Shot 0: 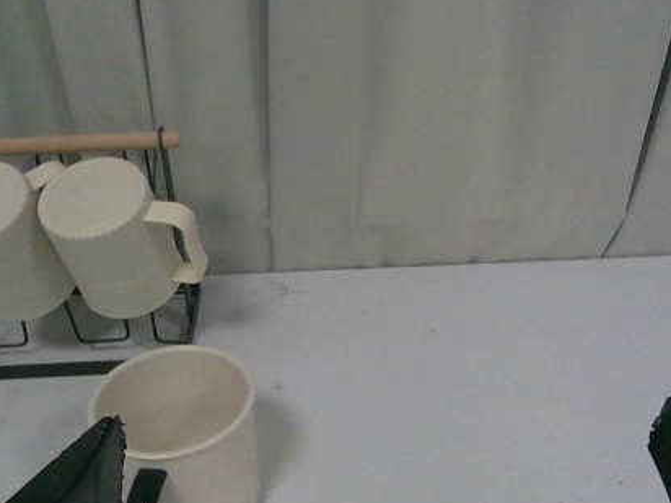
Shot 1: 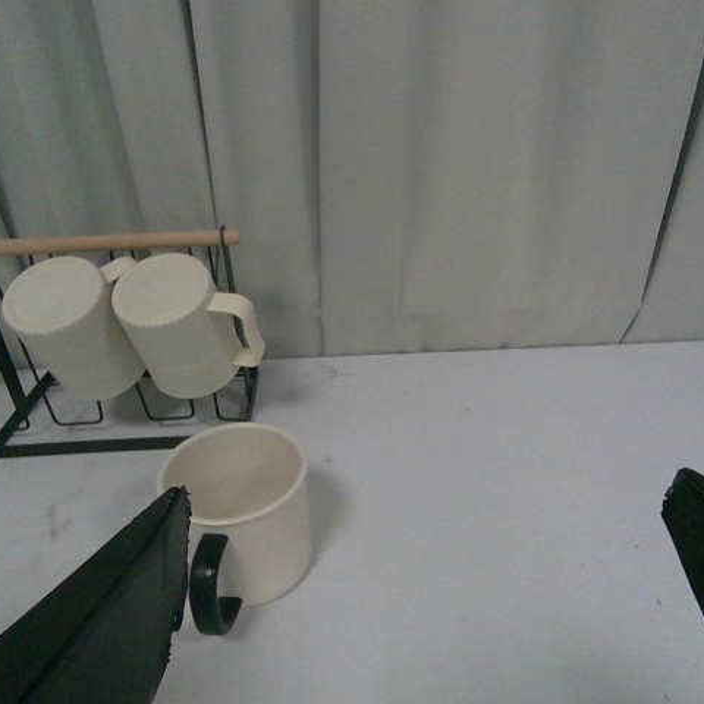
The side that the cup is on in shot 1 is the left.
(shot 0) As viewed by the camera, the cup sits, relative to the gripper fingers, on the left.
